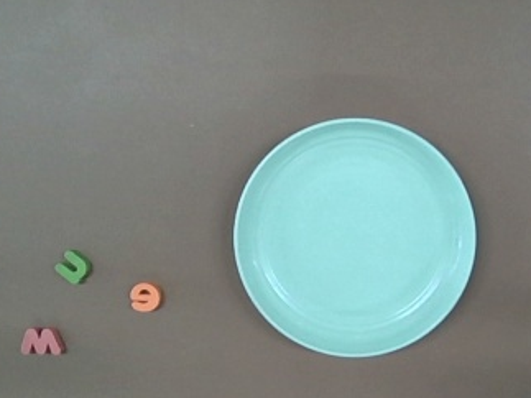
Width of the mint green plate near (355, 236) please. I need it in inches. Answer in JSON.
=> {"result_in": 7.9}
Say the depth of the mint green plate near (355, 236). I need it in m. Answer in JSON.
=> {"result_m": 0.543}
